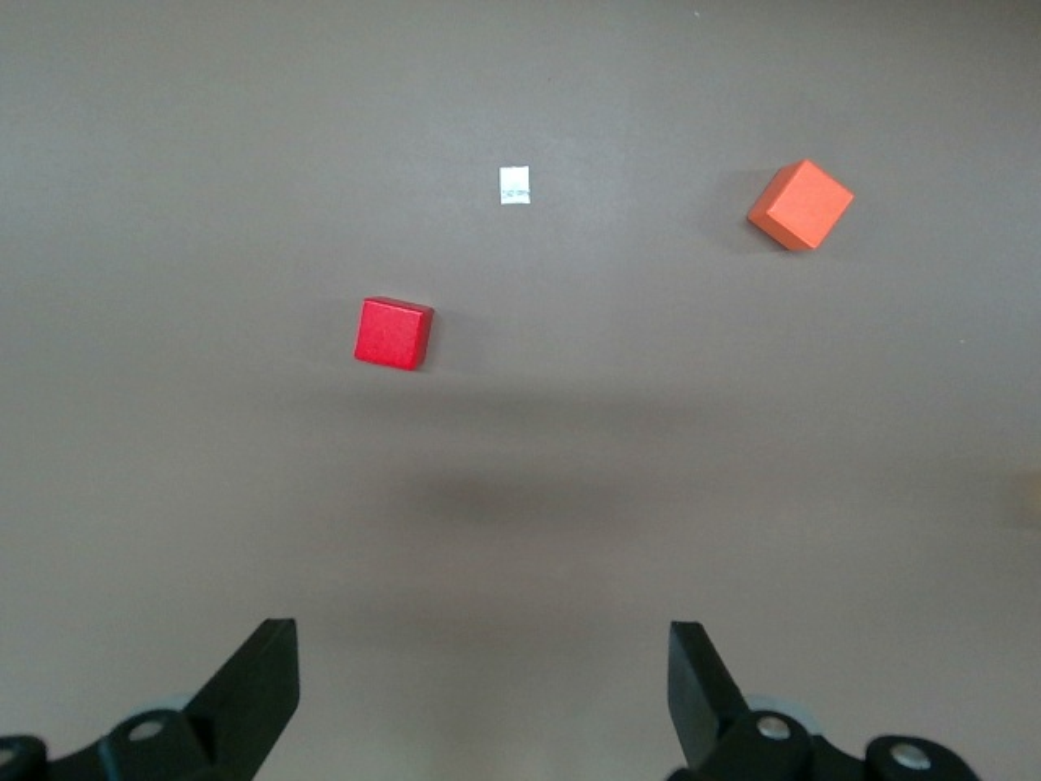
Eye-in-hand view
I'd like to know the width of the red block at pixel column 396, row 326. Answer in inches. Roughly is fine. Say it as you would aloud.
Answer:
two inches
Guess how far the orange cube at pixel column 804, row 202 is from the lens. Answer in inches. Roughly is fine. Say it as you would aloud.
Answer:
nineteen inches
